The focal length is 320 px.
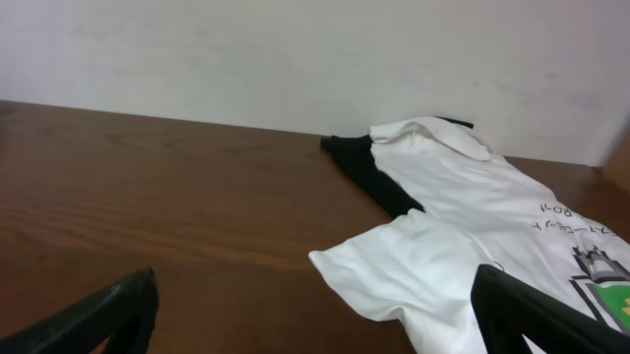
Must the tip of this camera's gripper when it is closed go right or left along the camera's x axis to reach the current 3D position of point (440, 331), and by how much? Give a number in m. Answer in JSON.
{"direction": "right", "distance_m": 0.109}

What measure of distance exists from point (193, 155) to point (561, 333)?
50.2cm

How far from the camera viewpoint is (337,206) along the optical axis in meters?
0.42

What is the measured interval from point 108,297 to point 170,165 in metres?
0.43

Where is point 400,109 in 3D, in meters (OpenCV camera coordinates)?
(0.163, -0.122, 0.591)

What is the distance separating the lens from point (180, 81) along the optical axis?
58.1 cm

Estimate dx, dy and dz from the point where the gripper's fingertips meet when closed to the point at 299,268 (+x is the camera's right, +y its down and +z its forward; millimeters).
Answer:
(-12, 60, 228)

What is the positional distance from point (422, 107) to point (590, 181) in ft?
1.08

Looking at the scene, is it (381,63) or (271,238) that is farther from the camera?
(381,63)

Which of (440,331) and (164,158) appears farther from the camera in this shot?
(164,158)

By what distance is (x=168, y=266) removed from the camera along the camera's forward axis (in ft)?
1.00

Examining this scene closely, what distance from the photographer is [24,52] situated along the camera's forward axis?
570 mm

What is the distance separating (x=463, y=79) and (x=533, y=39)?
0.12 metres

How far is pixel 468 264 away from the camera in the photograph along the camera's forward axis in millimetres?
329

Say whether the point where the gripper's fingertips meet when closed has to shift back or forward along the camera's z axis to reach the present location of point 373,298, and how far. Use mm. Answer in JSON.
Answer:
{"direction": "forward", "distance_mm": 206}

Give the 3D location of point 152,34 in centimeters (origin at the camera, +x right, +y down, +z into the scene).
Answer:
(-27.4, -24.2, 54.3)

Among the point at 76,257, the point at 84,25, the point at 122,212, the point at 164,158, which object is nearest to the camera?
the point at 76,257

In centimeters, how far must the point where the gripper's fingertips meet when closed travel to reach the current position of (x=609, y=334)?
6.6

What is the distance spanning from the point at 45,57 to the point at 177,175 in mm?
383

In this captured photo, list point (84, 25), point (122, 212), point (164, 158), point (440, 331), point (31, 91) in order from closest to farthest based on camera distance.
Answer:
point (440, 331) → point (122, 212) → point (164, 158) → point (84, 25) → point (31, 91)

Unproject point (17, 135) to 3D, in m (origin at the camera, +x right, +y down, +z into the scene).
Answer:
(-0.465, -0.064, 0.499)

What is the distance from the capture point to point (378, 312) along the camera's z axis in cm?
28.4

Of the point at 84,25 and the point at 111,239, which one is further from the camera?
the point at 84,25

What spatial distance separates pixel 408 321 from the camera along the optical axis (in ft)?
0.90

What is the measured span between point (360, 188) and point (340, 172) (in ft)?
0.16

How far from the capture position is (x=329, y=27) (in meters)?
0.52

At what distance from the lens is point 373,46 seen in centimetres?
53.7
